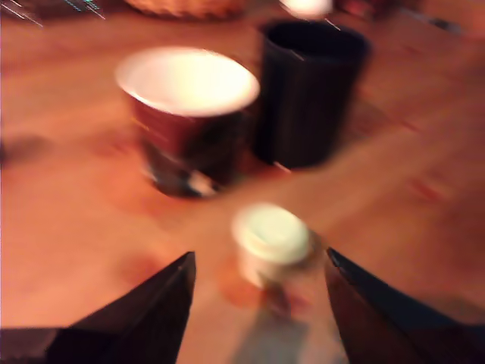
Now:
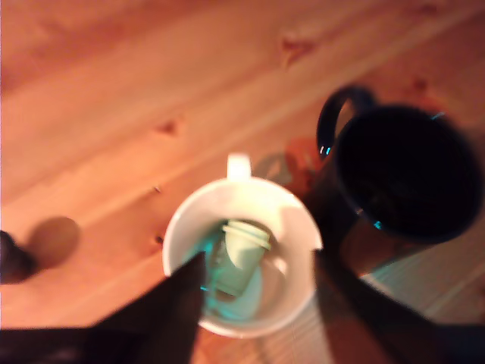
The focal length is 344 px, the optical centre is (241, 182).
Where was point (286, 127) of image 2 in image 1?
hidden
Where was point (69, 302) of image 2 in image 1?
[30, 186]
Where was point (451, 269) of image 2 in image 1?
[384, 172]
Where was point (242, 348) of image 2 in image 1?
[196, 218]
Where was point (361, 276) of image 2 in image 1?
[306, 175]
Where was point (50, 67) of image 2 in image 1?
[46, 60]
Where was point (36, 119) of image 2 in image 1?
[28, 84]
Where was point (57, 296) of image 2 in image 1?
[19, 182]
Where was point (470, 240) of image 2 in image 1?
[398, 156]
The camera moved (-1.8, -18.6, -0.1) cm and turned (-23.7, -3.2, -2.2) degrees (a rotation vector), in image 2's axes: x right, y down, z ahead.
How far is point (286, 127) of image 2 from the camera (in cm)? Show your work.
In image 1: hidden, so can't triangulate
Estimated depth ~ 30.2 cm
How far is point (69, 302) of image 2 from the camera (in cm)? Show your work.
In image 1: (30, 186)
Lens distortion: small
Corrected for the turn = (30, 186) rotated by (23.7, 3.2, 2.2) degrees = (41, 30)
Parallax in y = 30 - 302 = -272 px
Pixels from centre = 30 - 182 = -152 px
Depth = (focal length * move down - pixels from centre * move ahead) / parallax = (344 * (-18.6) - (-152) * (-0.1)) / (-272) = (-6398.4 - 15.2) / (-272) = -6413.6 / (-272) = 23.6 cm
